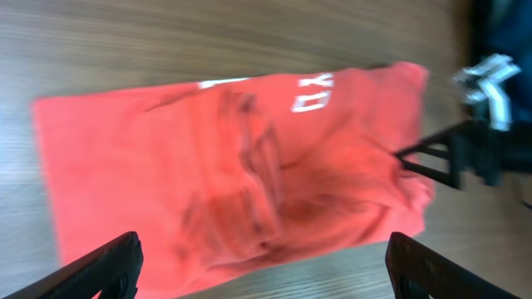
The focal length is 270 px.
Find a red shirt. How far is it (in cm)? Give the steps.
Position in the image: (225, 175)
Endpoints: (52, 204), (400, 166)
Apparent size = √((400 − 52)² + (204 − 166)²) = 350 px
Physical size ≈ 37.3 cm
Depth = focal length × physical size / apparent size = 270 × 37.3 / 350 = 28.8 cm
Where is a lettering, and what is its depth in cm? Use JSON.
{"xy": [305, 108], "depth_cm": 31.2}
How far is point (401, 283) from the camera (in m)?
0.09
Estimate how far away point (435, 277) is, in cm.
6.9
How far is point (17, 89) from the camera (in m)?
0.21
